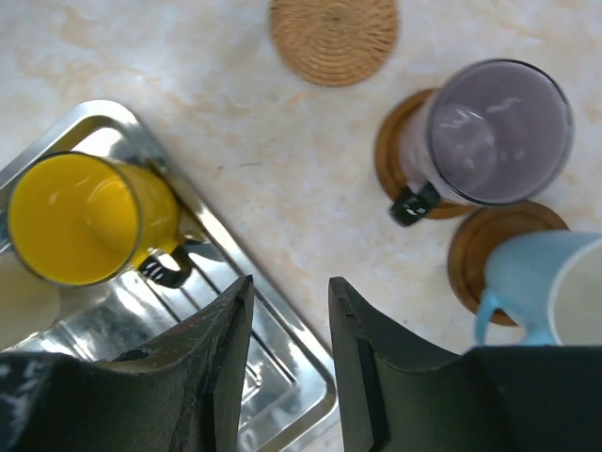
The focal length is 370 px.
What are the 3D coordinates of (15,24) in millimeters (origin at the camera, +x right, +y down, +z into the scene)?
(-240, -172, 307)

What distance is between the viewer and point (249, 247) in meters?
0.322

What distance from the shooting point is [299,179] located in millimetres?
317

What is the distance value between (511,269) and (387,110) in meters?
0.160

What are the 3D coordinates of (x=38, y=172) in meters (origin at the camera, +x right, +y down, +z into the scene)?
(-0.169, -0.036, 0.234)

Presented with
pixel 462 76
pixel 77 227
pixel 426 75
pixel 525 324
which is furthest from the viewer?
pixel 426 75

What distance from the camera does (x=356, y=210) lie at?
320 millimetres

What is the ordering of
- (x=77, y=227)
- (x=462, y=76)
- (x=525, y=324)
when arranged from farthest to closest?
(x=77, y=227) → (x=525, y=324) → (x=462, y=76)

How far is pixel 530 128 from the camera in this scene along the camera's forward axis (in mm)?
249

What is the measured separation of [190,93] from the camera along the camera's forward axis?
312 millimetres

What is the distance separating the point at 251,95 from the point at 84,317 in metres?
0.244

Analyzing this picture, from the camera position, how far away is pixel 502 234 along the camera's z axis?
31.2 cm

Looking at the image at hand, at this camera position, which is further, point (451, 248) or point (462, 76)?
point (451, 248)

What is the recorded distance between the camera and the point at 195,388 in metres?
0.074

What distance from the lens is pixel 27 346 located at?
1.056 ft

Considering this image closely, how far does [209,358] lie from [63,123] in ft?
1.020

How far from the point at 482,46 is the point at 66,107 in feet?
1.176

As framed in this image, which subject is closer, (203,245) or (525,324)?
(525,324)

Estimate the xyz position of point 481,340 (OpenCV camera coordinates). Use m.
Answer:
(0.137, 0.084, 0.277)

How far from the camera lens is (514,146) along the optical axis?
0.268 meters

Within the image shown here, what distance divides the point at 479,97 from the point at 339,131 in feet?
0.359

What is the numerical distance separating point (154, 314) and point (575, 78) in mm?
416

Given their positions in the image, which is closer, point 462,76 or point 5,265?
point 462,76
